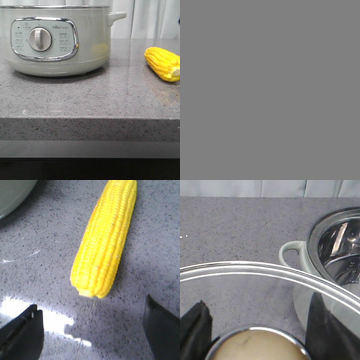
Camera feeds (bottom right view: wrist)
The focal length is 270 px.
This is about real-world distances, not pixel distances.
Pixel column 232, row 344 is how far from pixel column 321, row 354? roughly 3.5 cm
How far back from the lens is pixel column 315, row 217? roughly 65.9 cm
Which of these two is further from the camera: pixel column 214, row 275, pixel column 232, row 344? pixel column 214, row 275
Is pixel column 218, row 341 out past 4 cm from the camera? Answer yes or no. yes
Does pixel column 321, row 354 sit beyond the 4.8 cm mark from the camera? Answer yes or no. yes
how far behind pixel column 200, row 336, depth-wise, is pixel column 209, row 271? roughly 8.6 cm
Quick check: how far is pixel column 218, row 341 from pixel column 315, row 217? roughly 59.2 cm
